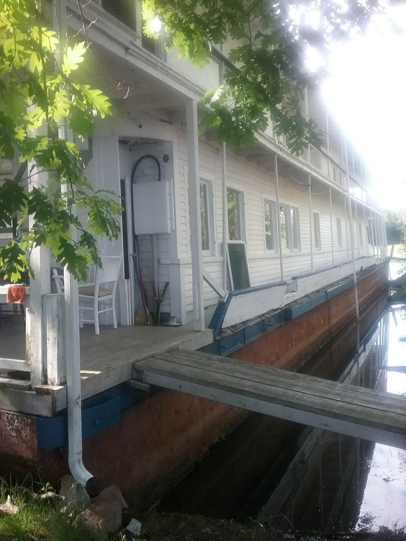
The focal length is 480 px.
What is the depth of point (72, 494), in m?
3.359
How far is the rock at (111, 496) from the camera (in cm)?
353.5
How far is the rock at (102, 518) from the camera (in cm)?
320.1
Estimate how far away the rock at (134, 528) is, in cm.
327.5
